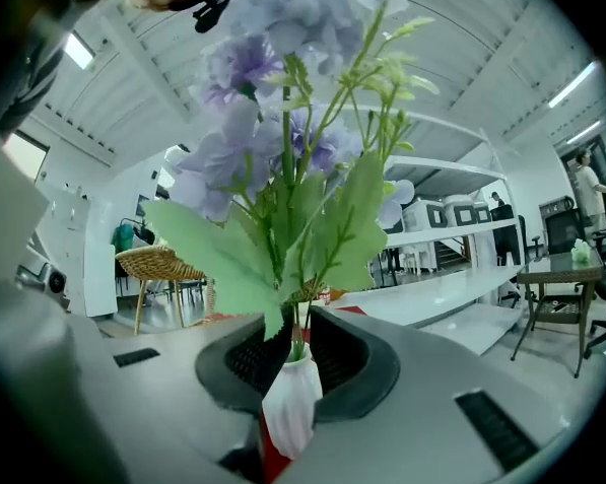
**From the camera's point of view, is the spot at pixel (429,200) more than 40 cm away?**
Yep

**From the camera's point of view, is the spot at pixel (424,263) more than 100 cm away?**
Yep

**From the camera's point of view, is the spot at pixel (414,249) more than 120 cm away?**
Yep

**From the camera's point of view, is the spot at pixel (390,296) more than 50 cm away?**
Yep

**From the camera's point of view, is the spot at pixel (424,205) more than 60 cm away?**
Yep

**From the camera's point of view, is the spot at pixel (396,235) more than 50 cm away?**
Yep

